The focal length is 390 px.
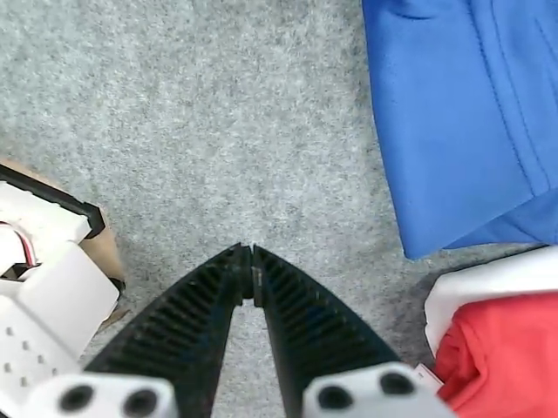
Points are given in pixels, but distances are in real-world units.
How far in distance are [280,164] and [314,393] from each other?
12.9cm

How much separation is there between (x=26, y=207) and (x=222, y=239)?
0.10 m

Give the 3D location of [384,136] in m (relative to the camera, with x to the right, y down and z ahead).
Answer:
(0.048, -0.029, 0.171)

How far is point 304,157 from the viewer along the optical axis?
0.19 metres

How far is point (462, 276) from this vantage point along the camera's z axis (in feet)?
0.65

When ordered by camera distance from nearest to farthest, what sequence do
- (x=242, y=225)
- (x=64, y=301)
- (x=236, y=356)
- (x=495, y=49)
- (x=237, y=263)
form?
1. (x=237, y=263)
2. (x=495, y=49)
3. (x=64, y=301)
4. (x=242, y=225)
5. (x=236, y=356)

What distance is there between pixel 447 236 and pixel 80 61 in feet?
0.61

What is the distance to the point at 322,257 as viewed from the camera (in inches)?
8.52

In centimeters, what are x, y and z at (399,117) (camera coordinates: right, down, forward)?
(5.2, -3.6, 16.5)

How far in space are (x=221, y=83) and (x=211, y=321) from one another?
113mm

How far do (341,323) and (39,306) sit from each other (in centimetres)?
13.4

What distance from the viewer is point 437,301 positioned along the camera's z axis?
19.9cm

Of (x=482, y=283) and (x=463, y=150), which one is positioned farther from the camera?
(x=482, y=283)

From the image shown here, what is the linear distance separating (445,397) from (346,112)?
149mm

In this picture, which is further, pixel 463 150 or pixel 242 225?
pixel 242 225

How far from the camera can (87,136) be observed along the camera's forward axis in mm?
195

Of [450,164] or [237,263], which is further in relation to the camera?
[450,164]

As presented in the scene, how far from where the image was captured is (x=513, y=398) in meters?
0.18

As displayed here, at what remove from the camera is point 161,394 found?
7.4 centimetres

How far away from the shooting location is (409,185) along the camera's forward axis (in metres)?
0.17

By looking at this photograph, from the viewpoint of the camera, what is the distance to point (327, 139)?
0.602 feet

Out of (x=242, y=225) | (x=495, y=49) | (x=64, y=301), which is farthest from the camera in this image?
(x=242, y=225)

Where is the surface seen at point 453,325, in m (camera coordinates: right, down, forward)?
(0.080, 0.054, 0.177)
